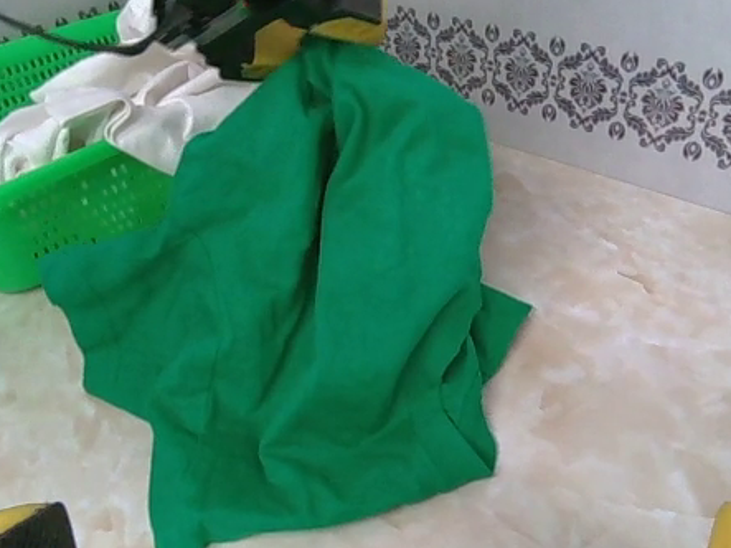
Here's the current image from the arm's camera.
Let me know the depth of the green basket located at 10,218. Report lengths in centimetres. ~42.4 cm
Let me know the depth of the bright green t-shirt located at 324,286. Report lengths in centimetres. ~32.3 cm
Let me know the depth of point 15,458. Report lengths in centimetres. ~36.2 cm
Let me know the depth of point 532,393. Report lengths in centimetres. ~36.8 cm
Let me know the depth of point 650,342. Report lengths in centimetres. ~39.0 cm
